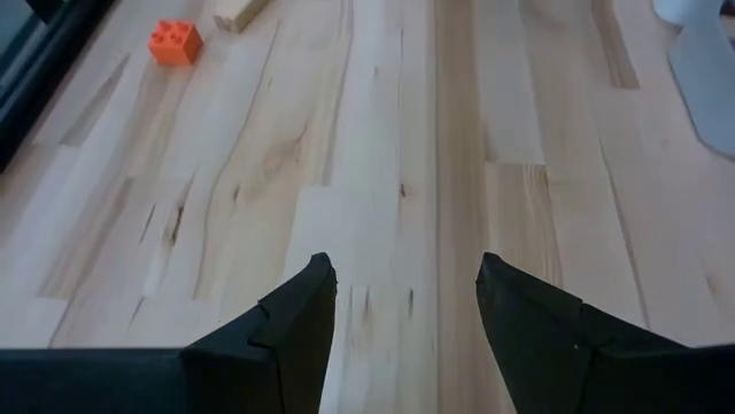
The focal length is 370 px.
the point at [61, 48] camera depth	32 cm
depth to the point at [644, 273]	23 cm
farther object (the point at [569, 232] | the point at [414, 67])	the point at [414, 67]
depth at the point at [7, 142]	28 cm
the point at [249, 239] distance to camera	25 cm
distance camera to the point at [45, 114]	30 cm
